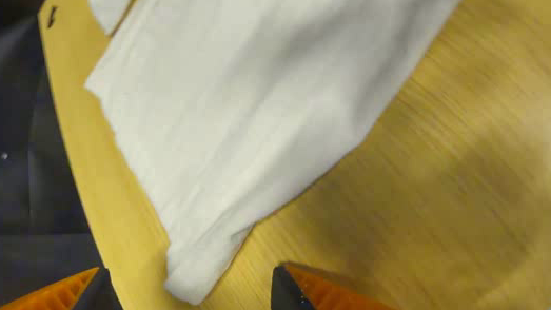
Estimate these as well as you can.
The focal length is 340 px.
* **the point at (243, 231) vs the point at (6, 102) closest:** point at (243, 231)
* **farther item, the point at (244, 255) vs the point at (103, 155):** point at (103, 155)
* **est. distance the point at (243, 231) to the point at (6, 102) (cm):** 59.5
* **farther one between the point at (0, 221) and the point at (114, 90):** point at (0, 221)
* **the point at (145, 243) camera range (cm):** 21.6
